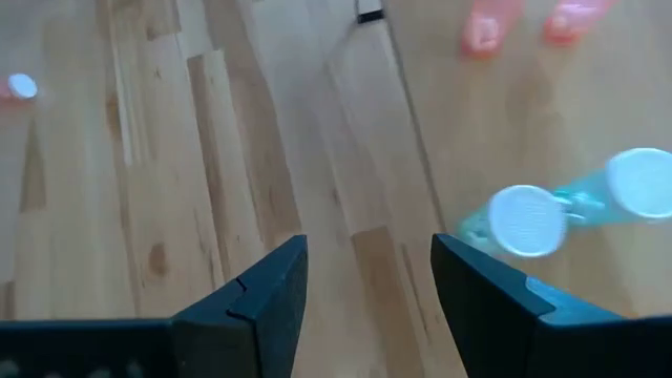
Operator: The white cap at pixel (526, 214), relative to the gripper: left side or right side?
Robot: right
